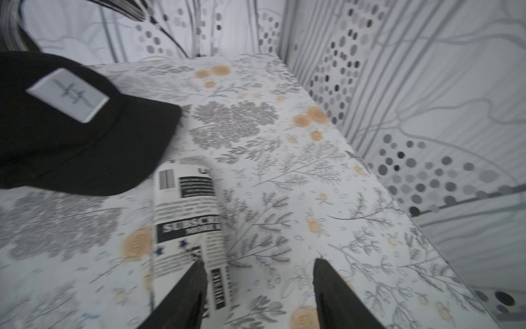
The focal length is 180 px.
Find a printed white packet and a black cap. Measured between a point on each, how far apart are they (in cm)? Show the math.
Printed white packet: at (188, 217), depth ≈ 17.2 cm
Black cap: at (71, 128), depth ≈ 19.9 cm
Offset across the image ≈ 15.9 cm
Depth offset = 19.9 − 17.2 = 2.7 cm
Straight-line distance = √(offset across the image² + depth offset²) = √(15.9² + 2.7²) = 16.1 cm
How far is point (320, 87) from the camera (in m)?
0.404
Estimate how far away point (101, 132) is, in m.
0.218
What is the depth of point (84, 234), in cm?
18.6
